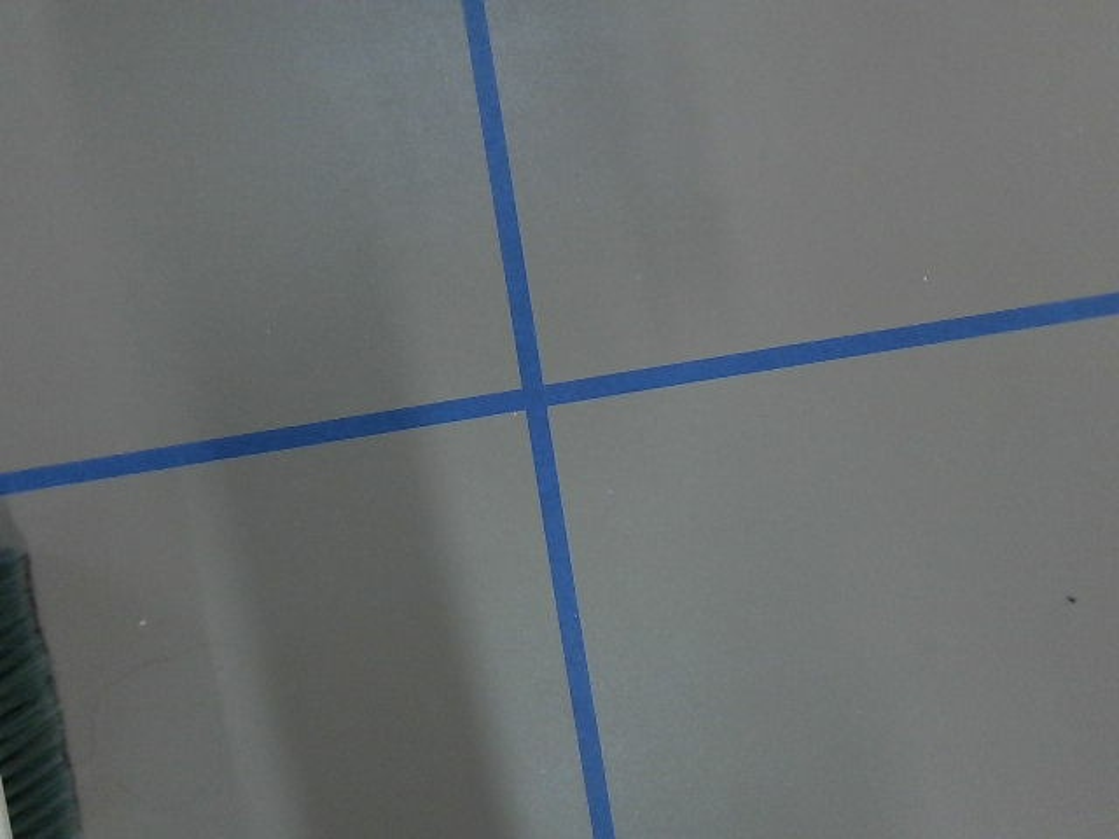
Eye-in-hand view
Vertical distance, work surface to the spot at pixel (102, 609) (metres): 0.000
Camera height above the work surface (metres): 0.370
